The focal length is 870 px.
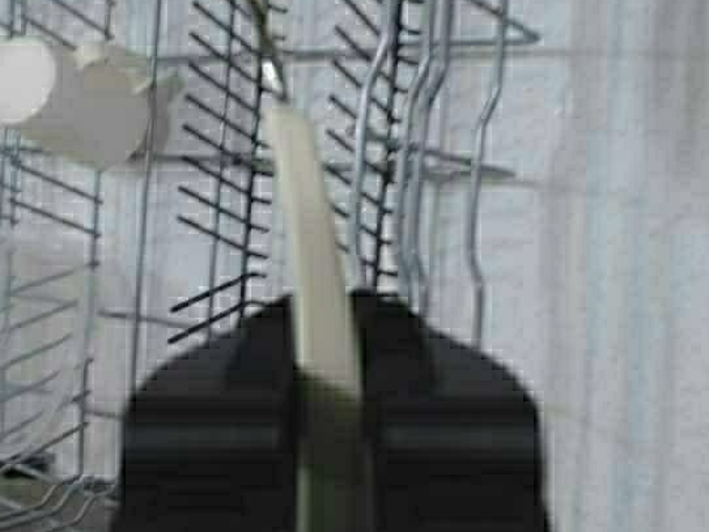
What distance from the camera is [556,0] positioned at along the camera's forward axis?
0.49 meters

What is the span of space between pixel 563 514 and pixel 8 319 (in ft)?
1.20

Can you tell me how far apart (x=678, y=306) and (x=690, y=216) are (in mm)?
46

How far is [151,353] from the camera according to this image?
2.052ft

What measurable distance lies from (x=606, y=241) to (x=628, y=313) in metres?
0.04

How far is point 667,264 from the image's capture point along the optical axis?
44.6 cm

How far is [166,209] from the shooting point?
0.62 metres

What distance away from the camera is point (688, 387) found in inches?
17.24

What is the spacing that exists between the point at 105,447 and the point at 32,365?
3.96 inches

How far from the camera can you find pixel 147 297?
63.2 cm

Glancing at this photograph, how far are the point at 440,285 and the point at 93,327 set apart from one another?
262 mm

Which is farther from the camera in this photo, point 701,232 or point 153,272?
point 153,272

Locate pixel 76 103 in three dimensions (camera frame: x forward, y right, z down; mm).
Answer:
(549, -176, -103)

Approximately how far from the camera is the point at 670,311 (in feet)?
1.46

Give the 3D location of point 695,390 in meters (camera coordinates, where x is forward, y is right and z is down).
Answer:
(0.436, 0.170, 0.062)

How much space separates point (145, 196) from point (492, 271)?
257mm

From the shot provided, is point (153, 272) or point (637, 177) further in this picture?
point (153, 272)

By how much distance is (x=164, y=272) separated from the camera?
624mm

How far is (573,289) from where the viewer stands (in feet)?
1.55

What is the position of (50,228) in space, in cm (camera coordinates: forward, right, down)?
(67.7, -23.8, -3.0)
